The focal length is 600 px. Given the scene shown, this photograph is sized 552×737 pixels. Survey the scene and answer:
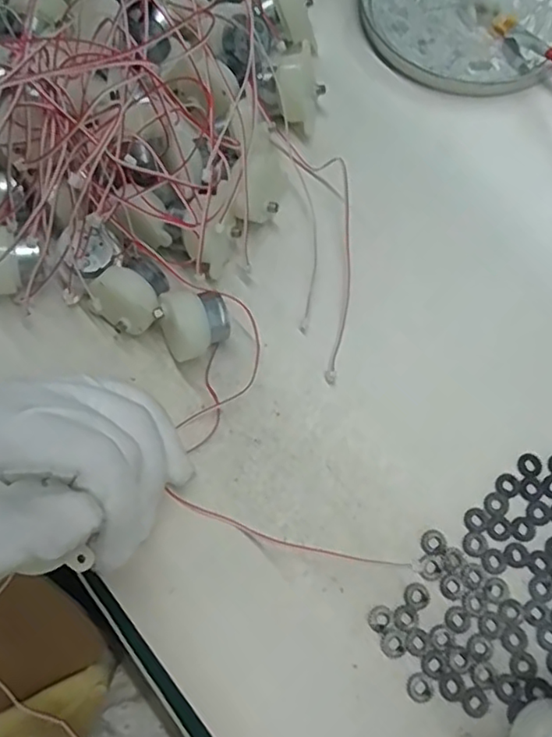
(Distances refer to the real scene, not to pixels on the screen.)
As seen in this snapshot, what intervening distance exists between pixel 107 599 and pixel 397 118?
27.9cm

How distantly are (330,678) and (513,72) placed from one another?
0.324m

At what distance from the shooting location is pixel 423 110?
33.2 centimetres

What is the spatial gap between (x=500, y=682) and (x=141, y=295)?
22.2 cm

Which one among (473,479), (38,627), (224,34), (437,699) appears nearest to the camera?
(437,699)

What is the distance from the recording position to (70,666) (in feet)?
1.218

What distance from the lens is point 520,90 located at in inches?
13.14

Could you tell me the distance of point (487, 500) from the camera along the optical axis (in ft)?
0.878

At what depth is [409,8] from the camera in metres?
0.354

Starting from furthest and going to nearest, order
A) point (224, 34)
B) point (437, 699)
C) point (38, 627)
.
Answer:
point (38, 627) > point (224, 34) > point (437, 699)

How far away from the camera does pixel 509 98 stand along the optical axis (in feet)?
1.092

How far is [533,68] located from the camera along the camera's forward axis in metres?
0.339

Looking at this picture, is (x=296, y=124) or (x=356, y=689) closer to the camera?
(x=356, y=689)

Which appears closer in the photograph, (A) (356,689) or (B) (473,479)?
(A) (356,689)

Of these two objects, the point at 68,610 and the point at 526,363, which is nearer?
the point at 526,363

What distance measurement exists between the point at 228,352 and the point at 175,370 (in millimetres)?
27

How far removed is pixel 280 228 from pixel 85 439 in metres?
0.156

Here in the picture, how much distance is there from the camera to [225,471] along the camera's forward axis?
0.272 meters

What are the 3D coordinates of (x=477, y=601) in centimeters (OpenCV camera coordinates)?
(8.5, 9.8, 25.5)

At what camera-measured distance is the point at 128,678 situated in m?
0.377

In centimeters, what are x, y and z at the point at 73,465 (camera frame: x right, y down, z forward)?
(-6.8, 3.3, 20.2)

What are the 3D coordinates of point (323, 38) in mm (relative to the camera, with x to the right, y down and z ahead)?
(26, -186, 342)

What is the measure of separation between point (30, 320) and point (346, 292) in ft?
0.513
